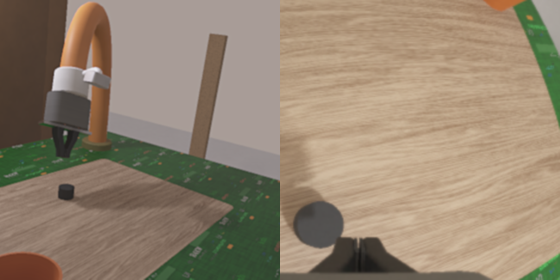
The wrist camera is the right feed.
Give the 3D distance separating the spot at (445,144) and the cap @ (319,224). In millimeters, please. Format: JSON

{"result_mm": 145}

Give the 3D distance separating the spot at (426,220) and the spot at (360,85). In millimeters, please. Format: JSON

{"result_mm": 129}

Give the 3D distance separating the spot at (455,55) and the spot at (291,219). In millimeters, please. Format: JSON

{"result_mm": 236}

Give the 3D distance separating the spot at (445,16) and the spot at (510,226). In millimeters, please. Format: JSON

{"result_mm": 241}

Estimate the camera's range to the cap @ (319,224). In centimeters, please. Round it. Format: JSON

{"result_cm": 19}

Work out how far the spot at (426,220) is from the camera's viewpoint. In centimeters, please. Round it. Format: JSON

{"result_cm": 26}

